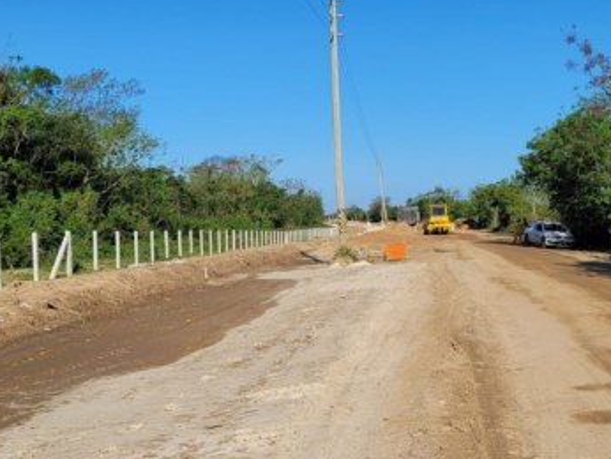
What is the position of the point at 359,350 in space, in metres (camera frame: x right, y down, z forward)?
(0.77, 1.73, 11.91)

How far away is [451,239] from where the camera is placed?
65.0 m

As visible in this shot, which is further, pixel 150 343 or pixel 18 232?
pixel 18 232

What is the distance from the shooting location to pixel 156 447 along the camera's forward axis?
717 cm

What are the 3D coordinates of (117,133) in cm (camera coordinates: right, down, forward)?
(-1013, -516, 4591)

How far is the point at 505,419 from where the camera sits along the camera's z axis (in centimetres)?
770

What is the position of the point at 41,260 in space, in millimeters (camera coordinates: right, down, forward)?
(-9899, 1181, 31864)

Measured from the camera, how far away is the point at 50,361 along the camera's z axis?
39.8 feet

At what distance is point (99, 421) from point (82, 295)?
1143 centimetres

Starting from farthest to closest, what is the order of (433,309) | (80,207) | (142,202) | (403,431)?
(142,202) → (80,207) → (433,309) → (403,431)

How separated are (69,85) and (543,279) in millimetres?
30180

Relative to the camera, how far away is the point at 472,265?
2993 centimetres

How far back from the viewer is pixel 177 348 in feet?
42.9

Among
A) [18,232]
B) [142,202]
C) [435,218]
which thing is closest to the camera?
[18,232]

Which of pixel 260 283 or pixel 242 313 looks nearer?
pixel 242 313

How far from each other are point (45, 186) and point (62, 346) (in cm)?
2971

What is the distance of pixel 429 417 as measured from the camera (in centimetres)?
780

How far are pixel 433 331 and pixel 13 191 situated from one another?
31170 mm

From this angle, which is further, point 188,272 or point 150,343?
point 188,272

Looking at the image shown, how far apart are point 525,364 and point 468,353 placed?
1.01 metres

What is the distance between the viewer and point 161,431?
773 cm

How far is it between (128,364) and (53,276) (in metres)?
11.3

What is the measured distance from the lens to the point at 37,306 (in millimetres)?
16736
